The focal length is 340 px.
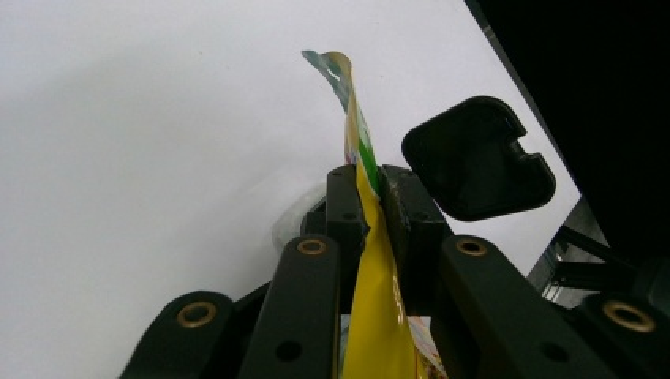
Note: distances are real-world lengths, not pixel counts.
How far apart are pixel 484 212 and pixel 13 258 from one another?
285 millimetres

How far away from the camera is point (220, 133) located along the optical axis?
0.869ft

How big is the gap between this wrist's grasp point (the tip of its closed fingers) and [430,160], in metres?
0.116

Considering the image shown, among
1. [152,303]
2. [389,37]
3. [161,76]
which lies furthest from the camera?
[389,37]

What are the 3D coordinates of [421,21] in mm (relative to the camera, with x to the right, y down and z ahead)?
(93, -183, 370)

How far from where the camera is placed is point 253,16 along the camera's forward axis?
0.289 m

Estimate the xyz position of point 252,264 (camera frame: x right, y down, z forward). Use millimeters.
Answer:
(-63, 57, 262)

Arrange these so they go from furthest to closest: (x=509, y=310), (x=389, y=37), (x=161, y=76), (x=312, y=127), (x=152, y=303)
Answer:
(x=389, y=37), (x=312, y=127), (x=161, y=76), (x=152, y=303), (x=509, y=310)

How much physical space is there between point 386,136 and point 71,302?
0.274m

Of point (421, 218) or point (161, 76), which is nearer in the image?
point (421, 218)

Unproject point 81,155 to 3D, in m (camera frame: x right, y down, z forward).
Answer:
(-0.167, -0.023, 0.224)

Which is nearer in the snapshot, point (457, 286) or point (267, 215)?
point (457, 286)

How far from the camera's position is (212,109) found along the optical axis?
0.265 metres

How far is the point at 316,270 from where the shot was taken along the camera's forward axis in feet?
0.223

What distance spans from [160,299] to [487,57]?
41.8 cm

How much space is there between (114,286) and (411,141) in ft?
0.702

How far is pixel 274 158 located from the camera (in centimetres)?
28.1

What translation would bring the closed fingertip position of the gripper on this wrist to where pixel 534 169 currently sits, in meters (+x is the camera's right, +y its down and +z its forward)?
(0.094, -0.012, 0.066)

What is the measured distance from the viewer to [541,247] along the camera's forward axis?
1.321ft

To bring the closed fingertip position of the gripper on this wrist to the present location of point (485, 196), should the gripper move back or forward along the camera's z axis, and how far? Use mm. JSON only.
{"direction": "forward", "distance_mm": 92}

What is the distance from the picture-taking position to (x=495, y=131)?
17.9cm

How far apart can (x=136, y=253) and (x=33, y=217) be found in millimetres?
61

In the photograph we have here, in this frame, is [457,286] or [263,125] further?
[263,125]

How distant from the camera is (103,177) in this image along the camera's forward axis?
22.8 centimetres

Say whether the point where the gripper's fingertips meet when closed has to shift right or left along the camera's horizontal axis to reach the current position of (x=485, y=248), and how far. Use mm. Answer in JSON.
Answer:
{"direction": "right", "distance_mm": 23}

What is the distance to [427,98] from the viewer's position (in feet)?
1.179

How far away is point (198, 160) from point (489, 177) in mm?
200
